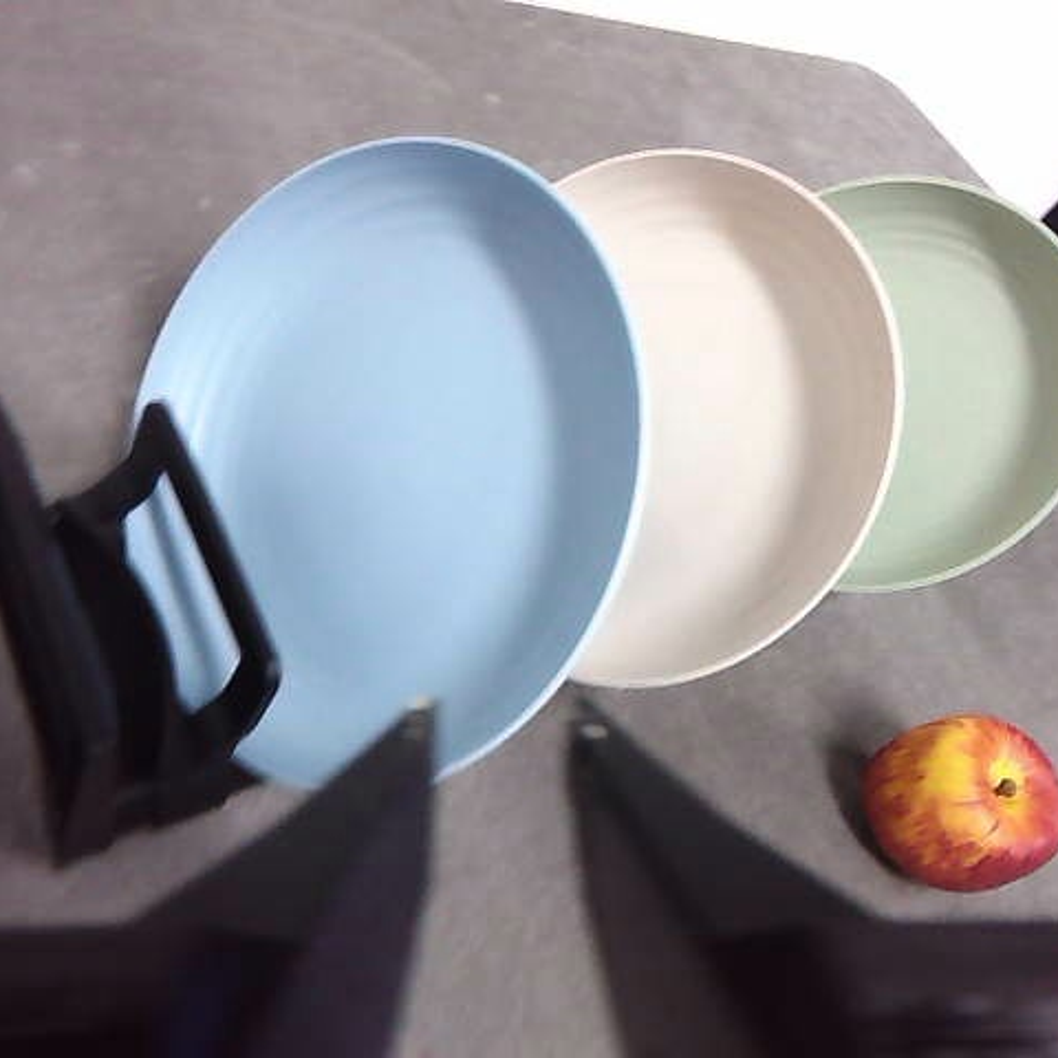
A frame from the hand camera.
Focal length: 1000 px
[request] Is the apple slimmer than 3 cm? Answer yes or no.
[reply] No.
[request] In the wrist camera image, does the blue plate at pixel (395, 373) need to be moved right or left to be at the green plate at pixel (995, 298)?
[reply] right
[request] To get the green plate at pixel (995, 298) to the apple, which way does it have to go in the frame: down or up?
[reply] down
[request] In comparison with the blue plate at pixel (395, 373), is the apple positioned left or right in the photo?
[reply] right
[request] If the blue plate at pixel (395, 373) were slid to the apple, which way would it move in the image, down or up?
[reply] down
